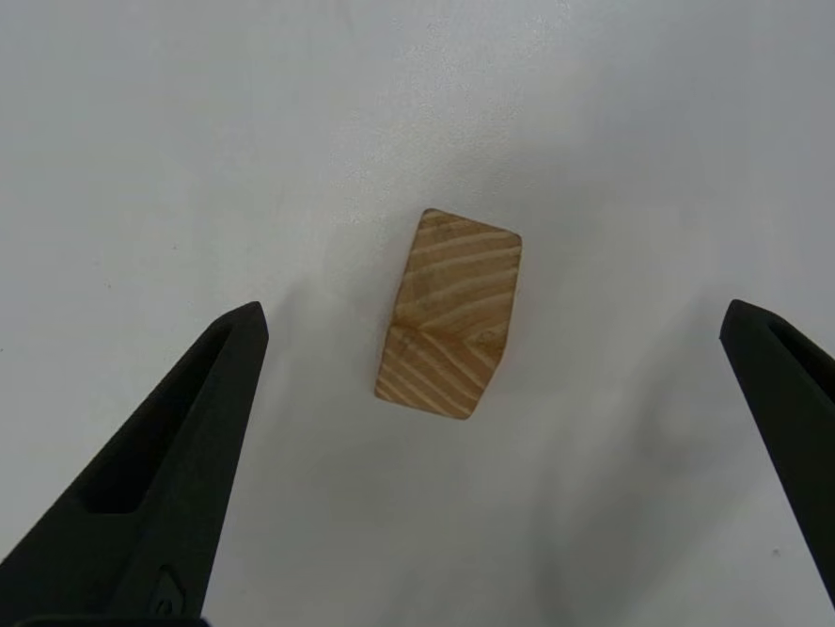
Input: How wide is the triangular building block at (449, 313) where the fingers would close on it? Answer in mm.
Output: 25 mm
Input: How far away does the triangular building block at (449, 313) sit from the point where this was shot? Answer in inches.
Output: 5.1 in
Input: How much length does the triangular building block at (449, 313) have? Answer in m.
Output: 0.048 m
